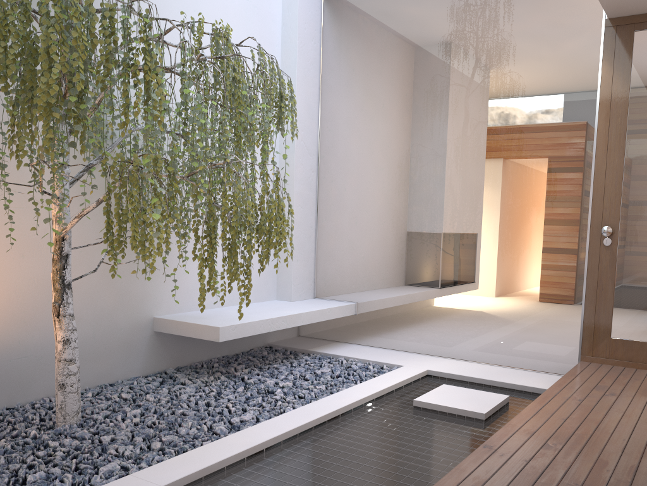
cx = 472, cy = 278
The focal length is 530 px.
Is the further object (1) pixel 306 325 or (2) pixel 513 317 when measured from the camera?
(1) pixel 306 325

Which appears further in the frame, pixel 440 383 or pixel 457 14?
pixel 457 14

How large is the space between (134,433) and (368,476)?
1.34 m

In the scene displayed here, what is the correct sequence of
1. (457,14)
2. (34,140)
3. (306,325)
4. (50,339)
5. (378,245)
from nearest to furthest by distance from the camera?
1. (34,140)
2. (50,339)
3. (457,14)
4. (378,245)
5. (306,325)

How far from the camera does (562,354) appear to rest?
4.05m

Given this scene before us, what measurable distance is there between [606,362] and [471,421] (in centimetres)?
125

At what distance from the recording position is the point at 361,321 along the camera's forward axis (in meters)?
4.85

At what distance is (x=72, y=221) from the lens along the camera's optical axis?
2.74 metres

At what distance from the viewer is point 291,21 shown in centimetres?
461

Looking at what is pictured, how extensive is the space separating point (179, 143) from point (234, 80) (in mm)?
1109

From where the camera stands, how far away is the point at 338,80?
4797mm

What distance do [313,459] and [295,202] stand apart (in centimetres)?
278

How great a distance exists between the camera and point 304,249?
4891 millimetres

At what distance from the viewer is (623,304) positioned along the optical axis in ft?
12.6

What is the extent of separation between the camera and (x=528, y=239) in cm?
411

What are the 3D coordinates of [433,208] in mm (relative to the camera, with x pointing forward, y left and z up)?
(4456, 341, 590)

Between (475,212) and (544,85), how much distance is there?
1.09 metres

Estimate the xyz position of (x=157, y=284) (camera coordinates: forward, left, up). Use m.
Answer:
(3.84, 2.29, -0.04)

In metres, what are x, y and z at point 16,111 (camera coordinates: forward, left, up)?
(1.91, 1.65, 0.60)

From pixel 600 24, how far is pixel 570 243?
5.13ft

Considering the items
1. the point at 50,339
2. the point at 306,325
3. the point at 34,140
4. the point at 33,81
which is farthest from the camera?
the point at 306,325

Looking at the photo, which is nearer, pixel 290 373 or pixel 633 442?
pixel 633 442

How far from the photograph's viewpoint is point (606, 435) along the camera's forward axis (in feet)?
8.28
